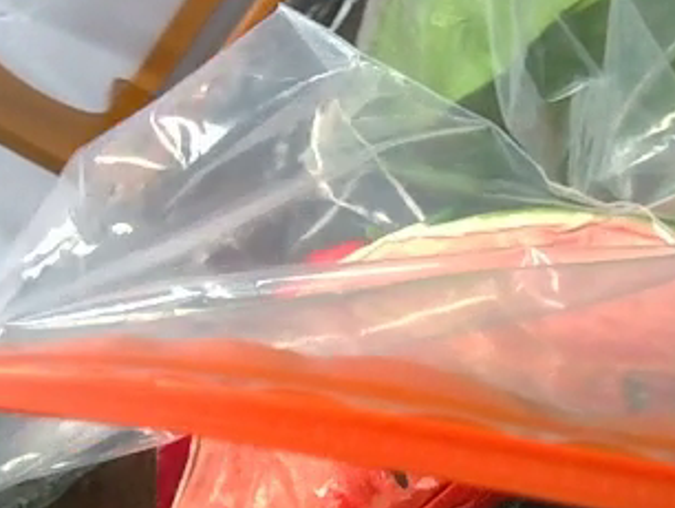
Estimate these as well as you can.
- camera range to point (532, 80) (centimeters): 14.3
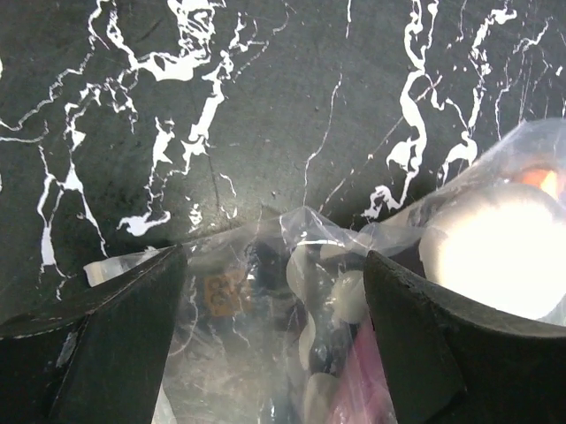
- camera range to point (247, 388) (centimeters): 17.5
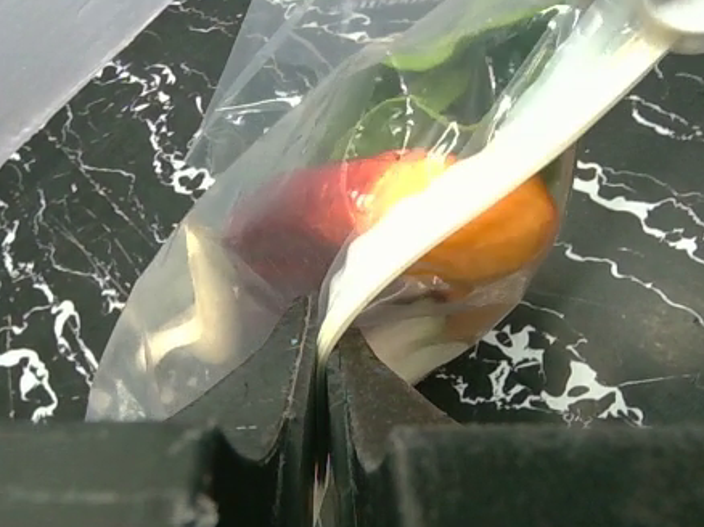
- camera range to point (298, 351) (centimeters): 11.1
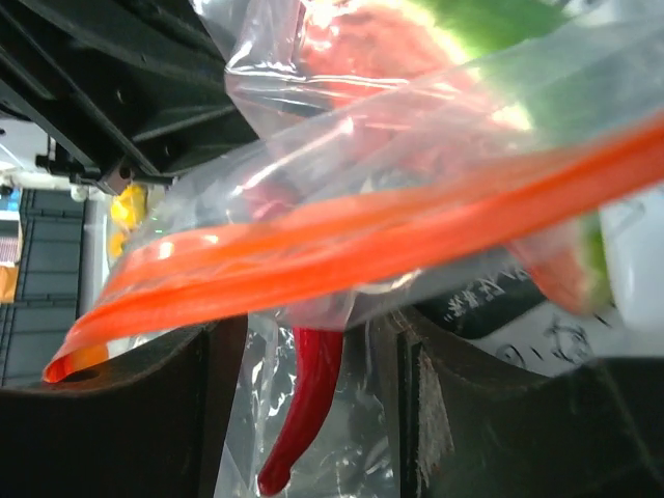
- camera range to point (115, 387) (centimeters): 6.2
